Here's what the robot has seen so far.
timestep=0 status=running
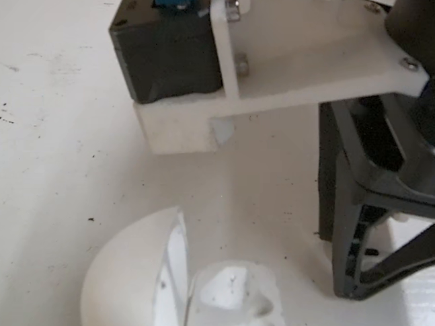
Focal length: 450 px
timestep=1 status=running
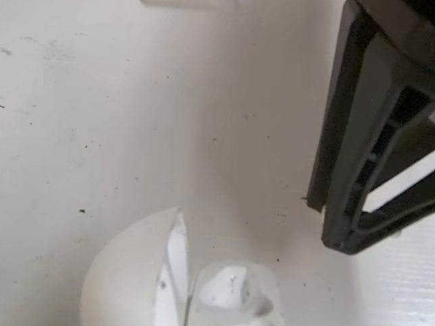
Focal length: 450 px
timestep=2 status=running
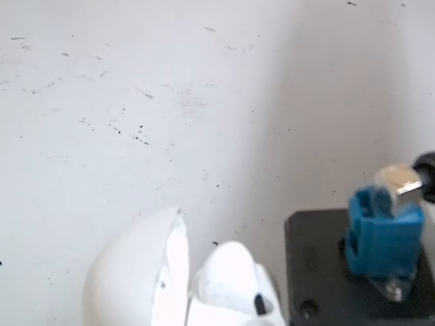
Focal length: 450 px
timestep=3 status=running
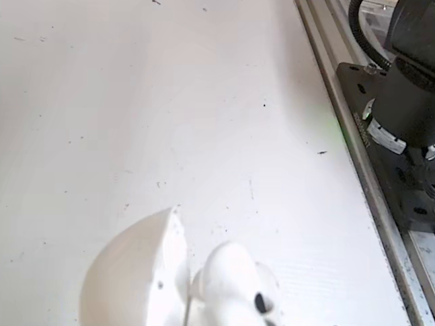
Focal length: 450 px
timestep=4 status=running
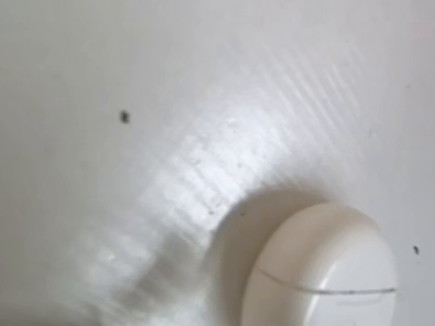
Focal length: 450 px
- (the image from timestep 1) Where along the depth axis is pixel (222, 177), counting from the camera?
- Looking through the camera, pixel (222, 177) is about 10.1 in away.
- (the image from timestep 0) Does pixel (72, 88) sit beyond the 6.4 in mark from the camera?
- yes
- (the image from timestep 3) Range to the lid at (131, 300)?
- In camera coordinates, the lid at (131, 300) has a depth of 3.2 in.
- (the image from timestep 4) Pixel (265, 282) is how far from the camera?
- The camera is separated from pixel (265, 282) by 4.3 in.
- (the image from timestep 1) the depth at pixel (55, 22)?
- Pixel (55, 22) has a depth from the camera of 13.9 in.
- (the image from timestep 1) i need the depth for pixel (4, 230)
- The distance from the camera to pixel (4, 230) is 9.3 in.
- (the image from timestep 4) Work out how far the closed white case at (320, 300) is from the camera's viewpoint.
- From the look of it, the closed white case at (320, 300) is 4.3 in from the camera.
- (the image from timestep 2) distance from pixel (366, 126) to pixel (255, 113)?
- The distance from pixel (366, 126) to pixel (255, 113) is 3.3 in.
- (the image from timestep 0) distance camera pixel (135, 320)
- From where the picture was taken, pixel (135, 320) is about 3.1 in away.
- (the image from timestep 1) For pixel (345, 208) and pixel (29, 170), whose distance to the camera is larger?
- Measured from the camera, the farther of pixel (345, 208) and pixel (29, 170) is pixel (29, 170).
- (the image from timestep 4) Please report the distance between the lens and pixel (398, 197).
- Relative to the camera, pixel (398, 197) sits at a depth of 5.9 in.
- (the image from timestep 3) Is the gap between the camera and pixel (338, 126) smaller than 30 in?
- yes
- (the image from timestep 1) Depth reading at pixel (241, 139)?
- From the look of it, pixel (241, 139) is 10.7 in from the camera.
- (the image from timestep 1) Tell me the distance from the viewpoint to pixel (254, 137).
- The z-distance from the camera to pixel (254, 137) is 10.8 in.
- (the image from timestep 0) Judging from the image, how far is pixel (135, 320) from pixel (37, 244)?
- Between pixel (135, 320) and pixel (37, 244), the distance is 7.0 in.
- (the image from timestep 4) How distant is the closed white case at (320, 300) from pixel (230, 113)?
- As the crow flies, pixel (230, 113) to the closed white case at (320, 300) is 1.8 in.
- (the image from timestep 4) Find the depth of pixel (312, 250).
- Along the camera's viewing axis, pixel (312, 250) is 4.3 in out.
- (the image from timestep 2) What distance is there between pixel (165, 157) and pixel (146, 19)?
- Pixel (165, 157) and pixel (146, 19) are 8.3 in apart.
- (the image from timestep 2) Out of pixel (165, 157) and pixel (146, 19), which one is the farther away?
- Comparing pixel (165, 157) with pixel (146, 19), the object at greater depth is pixel (146, 19).
